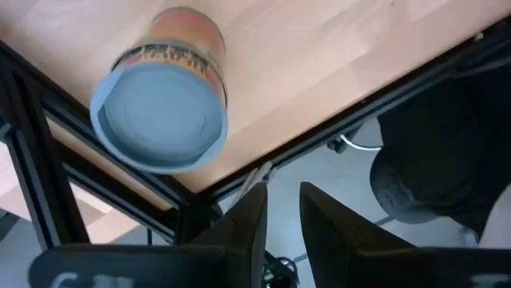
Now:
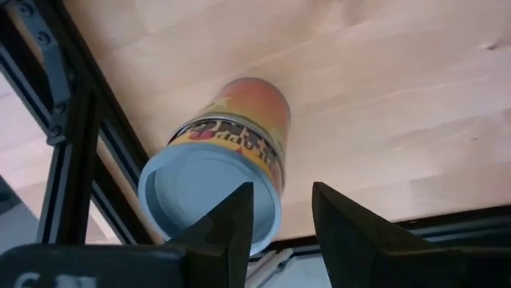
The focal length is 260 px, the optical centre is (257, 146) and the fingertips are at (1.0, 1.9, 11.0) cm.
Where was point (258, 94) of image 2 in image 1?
[180, 18]
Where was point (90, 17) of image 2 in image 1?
out of view
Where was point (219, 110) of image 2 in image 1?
[145, 38]
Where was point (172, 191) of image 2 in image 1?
[125, 119]
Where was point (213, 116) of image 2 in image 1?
[138, 44]
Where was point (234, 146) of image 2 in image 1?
[161, 60]
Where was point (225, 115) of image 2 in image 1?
[150, 41]
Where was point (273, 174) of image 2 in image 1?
[207, 76]
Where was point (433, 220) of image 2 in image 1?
[379, 93]
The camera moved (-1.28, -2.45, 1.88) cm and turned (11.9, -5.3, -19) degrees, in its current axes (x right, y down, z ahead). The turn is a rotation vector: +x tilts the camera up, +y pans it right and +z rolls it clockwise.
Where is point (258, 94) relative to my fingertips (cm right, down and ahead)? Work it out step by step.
In image 1: (180, 18)
Lens distortion: small
Without the rotation = (180, 18) rotated by (-11.9, 5.3, 19) degrees = (243, 68)
Parallax in y = 68 - 94 = -26 px
Pixels from centre = 68 - 146 = -78 px
Depth = (focal length * move down - pixels from centre * move ahead) / parallax = (260 * (-2.45) - (-78) * 1.88) / (-26) = (-637 - (-146.64)) / (-26) = -490.36 / (-26) = 18.9 cm
Right of the camera = (x - centre x) * depth / focal length = (258 - 257) * 18.9 / 260 = 0.1 cm
Down from the camera = (y - centre y) * depth / focal length = (94 - 146) * 18.9 / 260 = -3.8 cm
From the fingertips = (right, down, depth) - fingertips = (0.1, -3.8, 18.9) - (1.0, 1.9, 11.0) = (-0.9, -5.7, 7.9) cm
Is that point where the fingertips would close? no
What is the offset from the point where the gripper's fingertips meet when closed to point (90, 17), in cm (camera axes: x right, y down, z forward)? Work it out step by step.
In image 1: out of view, so can't triangulate
Depth ≈ 21.6 cm
Right of the camera ≈ -14.1 cm
Down from the camera ≈ -10.9 cm
From the fingertips = (right, down, depth) - fingertips = (-14.1, -10.9, 21.6) - (1.0, 1.9, 11.0) = (-15.1, -12.8, 10.6) cm
Is that point where the fingertips would close? no
